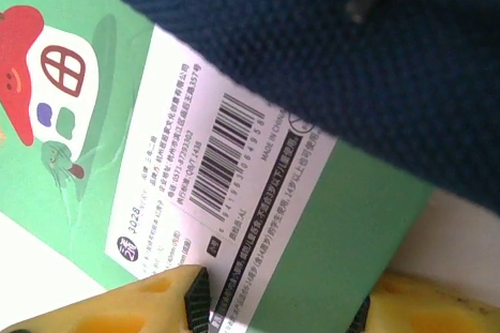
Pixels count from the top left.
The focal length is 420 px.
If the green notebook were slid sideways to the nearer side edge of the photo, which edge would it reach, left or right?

left

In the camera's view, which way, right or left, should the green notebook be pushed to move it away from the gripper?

left

